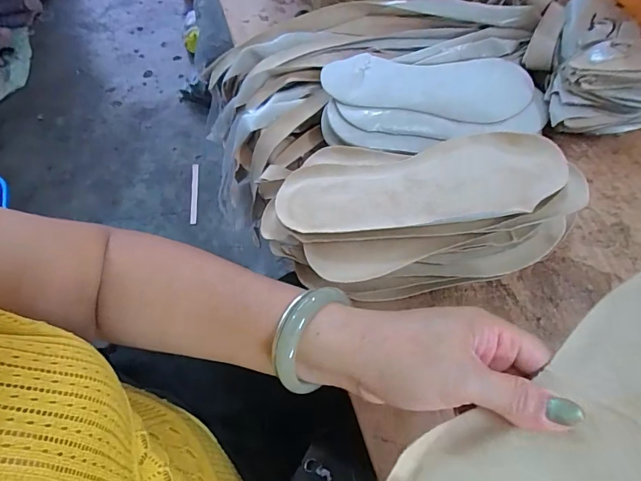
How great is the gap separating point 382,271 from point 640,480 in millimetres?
178

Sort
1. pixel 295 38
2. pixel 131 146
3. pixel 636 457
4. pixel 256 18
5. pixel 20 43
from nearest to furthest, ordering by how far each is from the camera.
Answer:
1. pixel 636 457
2. pixel 295 38
3. pixel 256 18
4. pixel 131 146
5. pixel 20 43

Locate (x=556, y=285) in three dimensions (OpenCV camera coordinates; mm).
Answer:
(213, 40, 358)

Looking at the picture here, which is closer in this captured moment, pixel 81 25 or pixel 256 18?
pixel 256 18

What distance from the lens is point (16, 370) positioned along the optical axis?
17.8 centimetres

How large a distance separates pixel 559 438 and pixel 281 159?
346 millimetres

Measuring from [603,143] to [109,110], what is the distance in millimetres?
1738

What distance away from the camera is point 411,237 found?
0.31 metres

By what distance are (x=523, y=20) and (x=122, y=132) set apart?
4.878 feet

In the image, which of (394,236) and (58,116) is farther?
(58,116)

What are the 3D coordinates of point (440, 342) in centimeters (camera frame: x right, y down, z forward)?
(6.3, 5.3, 20.8)

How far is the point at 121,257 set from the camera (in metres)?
0.30

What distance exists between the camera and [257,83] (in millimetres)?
471

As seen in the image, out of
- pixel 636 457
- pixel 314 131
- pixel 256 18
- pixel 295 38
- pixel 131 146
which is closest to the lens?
pixel 636 457

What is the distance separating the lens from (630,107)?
0.41m

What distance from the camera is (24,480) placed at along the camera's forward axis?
0.524 feet

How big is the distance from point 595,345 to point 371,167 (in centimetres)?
21.2

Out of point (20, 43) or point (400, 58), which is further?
point (20, 43)

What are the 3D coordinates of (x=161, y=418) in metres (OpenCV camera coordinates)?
(-0.124, 0.139, 0.310)

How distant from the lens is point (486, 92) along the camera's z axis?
1.462ft

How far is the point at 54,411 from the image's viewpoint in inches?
7.15

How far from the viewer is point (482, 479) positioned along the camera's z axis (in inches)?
8.22

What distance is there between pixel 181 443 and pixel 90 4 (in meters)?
2.70
